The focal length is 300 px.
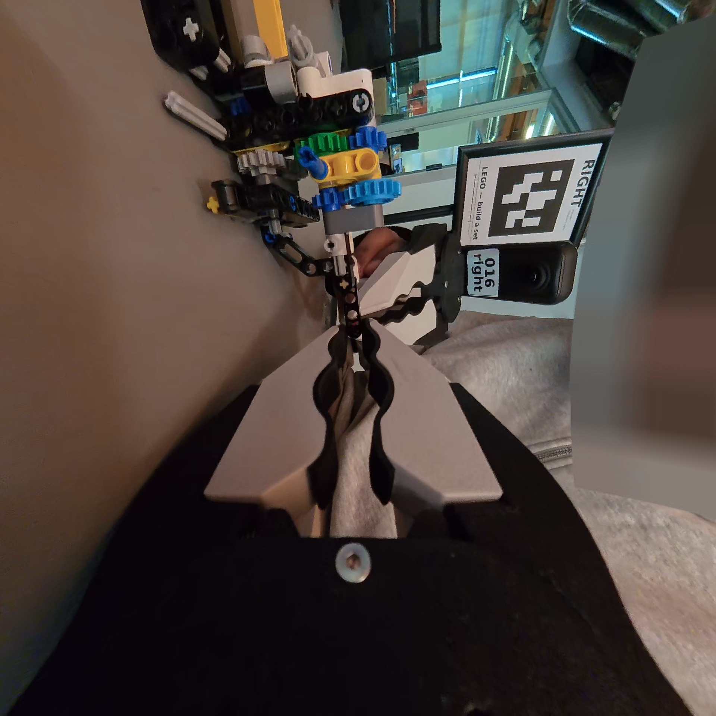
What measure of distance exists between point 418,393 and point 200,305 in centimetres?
7.2

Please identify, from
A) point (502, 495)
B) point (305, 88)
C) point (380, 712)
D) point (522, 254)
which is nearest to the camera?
point (380, 712)

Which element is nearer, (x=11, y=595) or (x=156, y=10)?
(x=11, y=595)

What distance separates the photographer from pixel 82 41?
0.062 metres

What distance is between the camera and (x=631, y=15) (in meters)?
2.397

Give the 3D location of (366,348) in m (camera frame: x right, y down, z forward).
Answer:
(0.004, -0.004, 0.131)

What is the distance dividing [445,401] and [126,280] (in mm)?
87

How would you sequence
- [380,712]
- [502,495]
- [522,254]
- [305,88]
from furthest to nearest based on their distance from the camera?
[522,254], [305,88], [502,495], [380,712]

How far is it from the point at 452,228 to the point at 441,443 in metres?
0.788

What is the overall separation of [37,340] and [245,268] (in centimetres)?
7.7

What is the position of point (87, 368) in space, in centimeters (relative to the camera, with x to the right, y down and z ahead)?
(-5.2, 0.2, 5.8)

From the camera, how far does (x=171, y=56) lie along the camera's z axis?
82mm

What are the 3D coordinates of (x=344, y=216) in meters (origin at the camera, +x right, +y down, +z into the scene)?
(-0.005, -0.052, 0.110)

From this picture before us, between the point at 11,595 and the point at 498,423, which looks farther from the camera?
the point at 498,423

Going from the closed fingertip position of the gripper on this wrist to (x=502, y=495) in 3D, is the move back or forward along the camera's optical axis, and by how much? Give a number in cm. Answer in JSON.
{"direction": "back", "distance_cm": 8.8}

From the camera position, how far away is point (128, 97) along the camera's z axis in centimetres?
7.2

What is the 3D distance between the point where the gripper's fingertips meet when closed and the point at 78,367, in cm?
11.1

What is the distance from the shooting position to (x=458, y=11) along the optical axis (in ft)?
15.004

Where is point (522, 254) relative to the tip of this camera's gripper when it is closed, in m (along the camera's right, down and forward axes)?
(0.126, -0.065, 0.078)

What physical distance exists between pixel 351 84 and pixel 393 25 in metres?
2.380

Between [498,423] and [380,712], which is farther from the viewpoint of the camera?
[498,423]

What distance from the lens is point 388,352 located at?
0.367 ft

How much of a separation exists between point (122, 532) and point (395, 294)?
6.02 inches

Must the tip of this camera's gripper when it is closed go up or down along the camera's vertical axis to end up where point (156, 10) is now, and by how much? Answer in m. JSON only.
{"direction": "up", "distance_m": 0.074}

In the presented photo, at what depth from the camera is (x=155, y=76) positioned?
80 millimetres

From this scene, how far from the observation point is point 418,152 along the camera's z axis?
4.290 metres

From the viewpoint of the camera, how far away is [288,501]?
6.6 cm
